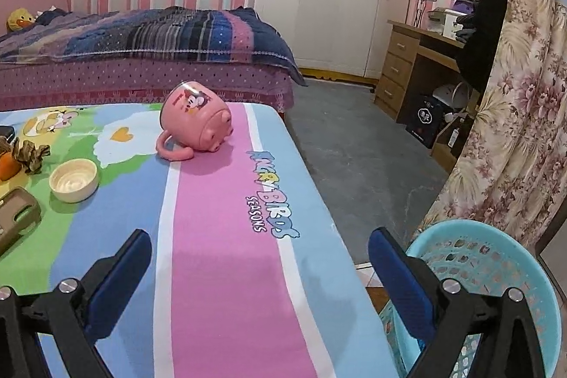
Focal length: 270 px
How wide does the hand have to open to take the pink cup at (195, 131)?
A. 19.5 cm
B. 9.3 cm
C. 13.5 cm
B. 9.3 cm

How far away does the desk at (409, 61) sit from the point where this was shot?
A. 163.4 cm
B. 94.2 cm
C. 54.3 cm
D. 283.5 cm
A. 163.4 cm

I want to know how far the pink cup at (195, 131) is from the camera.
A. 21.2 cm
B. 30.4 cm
B. 30.4 cm

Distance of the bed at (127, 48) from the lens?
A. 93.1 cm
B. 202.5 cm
A. 93.1 cm

